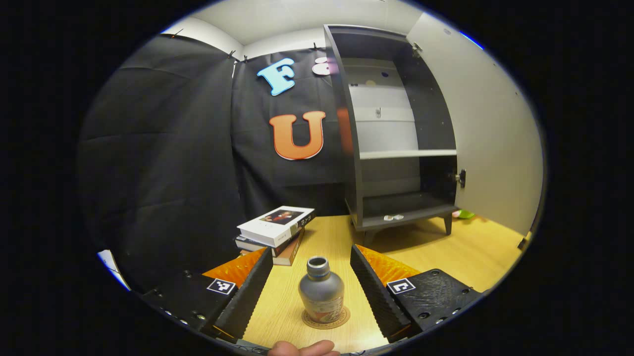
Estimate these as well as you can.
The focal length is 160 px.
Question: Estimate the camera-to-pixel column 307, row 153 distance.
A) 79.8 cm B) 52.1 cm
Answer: A)

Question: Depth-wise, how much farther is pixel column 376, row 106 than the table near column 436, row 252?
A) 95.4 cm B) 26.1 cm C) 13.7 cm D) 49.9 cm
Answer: B)

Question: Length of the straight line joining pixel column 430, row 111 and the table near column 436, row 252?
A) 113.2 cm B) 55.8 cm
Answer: B)

